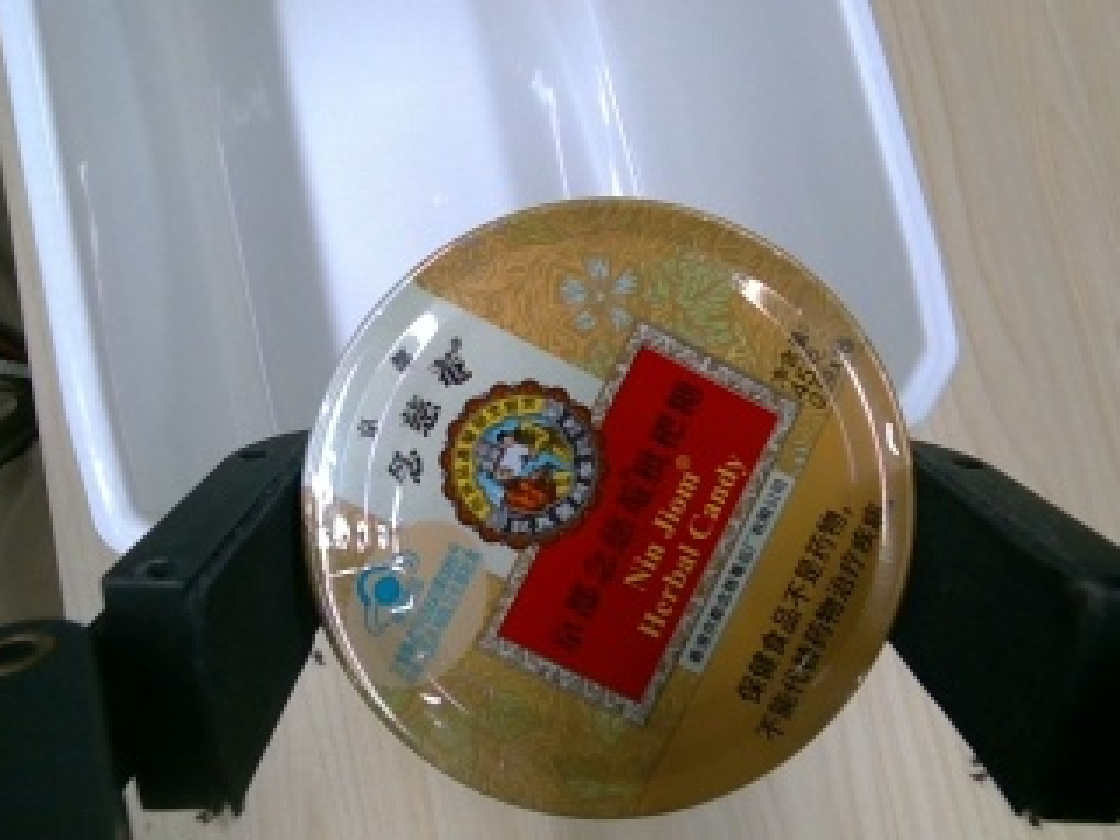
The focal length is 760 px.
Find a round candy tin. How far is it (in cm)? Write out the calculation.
Pixel: (610, 463)
Endpoints: (306, 507), (911, 507)
Size in pixels = 911 - 306 = 605 px
True size ≈ 6.6 cm
Distance from the camera = focal length · true size / size in pixels = 760 · 6.6 / 605 = 8.3 cm
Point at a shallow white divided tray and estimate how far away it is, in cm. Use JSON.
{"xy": [267, 145], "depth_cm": 28.4}
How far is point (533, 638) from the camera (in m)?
0.081
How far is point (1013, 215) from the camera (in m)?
0.324
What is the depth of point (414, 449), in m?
0.081
